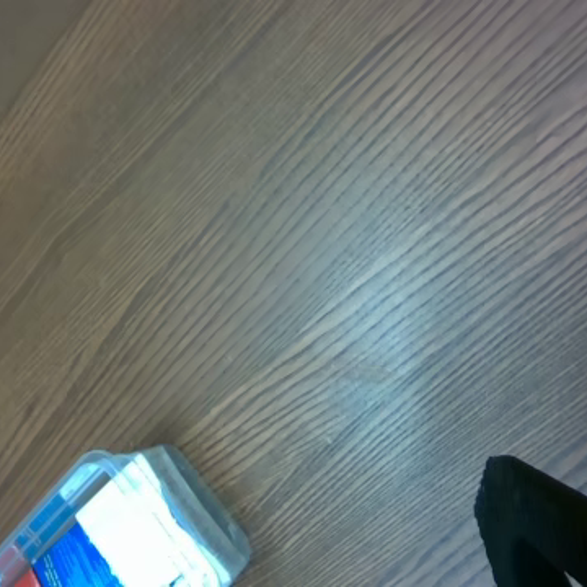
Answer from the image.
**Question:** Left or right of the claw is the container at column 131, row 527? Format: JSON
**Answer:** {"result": "left"}

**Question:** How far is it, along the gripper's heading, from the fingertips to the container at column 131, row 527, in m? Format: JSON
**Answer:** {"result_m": 0.214}

